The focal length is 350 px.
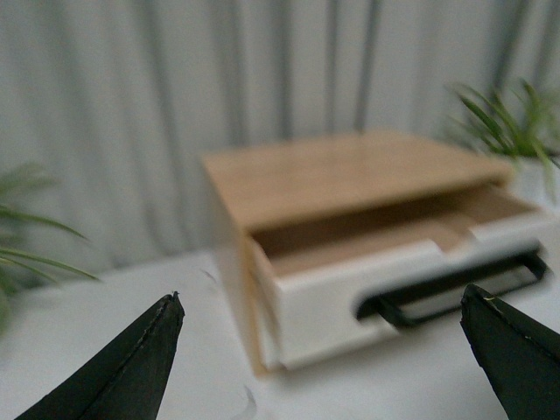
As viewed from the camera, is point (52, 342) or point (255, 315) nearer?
point (255, 315)

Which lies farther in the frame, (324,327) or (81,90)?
(81,90)

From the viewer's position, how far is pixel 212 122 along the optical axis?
0.585 metres

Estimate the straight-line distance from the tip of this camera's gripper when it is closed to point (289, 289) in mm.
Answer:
152

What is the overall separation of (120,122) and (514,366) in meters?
0.576

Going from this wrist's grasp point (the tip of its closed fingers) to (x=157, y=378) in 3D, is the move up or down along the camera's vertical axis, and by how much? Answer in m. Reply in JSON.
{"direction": "down", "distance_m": 0.019}

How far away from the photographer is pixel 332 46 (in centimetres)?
60.2

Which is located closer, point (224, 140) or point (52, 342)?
point (52, 342)

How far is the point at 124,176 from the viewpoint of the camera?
1.885 feet

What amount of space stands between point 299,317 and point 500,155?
29.16 inches

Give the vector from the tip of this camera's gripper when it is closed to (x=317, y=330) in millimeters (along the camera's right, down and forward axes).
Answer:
(20, 70, 174)

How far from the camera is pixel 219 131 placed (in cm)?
59.7

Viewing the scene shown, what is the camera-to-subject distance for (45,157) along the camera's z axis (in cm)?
52.3

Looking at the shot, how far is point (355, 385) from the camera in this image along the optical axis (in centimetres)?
40.4

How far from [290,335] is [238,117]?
0.431 m

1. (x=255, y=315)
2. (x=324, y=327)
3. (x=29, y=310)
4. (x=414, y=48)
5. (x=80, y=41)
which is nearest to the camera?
(x=324, y=327)

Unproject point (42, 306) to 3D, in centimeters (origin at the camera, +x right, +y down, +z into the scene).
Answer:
(-38.6, 14.9, 56.1)

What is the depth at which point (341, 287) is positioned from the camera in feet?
0.872

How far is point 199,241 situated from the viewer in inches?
26.59

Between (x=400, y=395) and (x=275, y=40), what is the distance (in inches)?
21.07

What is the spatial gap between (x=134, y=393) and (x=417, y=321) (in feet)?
0.812

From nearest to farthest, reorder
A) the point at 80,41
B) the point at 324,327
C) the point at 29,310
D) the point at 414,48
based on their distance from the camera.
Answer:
1. the point at 324,327
2. the point at 80,41
3. the point at 29,310
4. the point at 414,48

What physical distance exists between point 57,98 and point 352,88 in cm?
48.4

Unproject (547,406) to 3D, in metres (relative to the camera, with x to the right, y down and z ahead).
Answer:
(0.056, 0.040, 0.073)

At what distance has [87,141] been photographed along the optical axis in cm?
53.5

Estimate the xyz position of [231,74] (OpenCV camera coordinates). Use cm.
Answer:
(-7.9, -22.9, 56.7)

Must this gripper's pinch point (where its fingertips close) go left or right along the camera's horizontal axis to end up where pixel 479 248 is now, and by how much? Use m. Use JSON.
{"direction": "right", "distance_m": 0.166}
